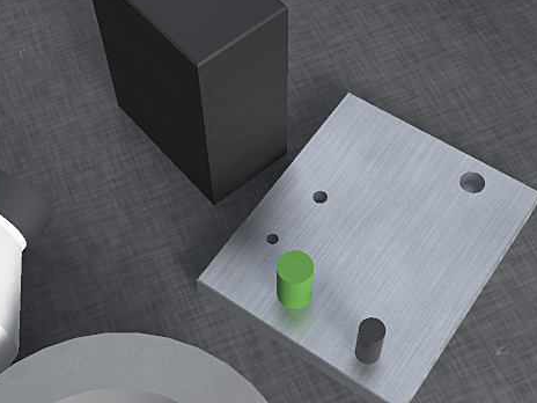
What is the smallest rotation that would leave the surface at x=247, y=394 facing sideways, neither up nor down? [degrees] about 90 degrees
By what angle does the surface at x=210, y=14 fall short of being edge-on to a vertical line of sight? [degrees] about 90 degrees
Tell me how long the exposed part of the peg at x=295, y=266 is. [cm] about 2.0 cm
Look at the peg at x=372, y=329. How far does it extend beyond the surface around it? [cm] about 1.9 cm
